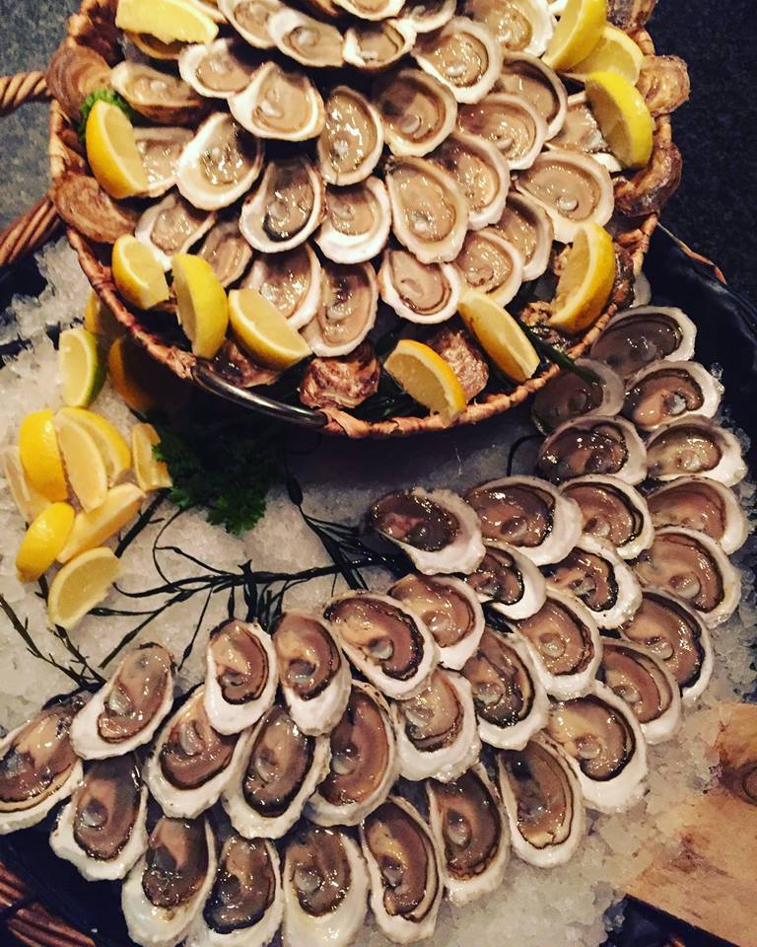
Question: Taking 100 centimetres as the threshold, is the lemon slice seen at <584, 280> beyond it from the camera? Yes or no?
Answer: no

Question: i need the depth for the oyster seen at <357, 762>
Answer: approximately 72.0 centimetres

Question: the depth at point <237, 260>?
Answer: approximately 69.8 centimetres

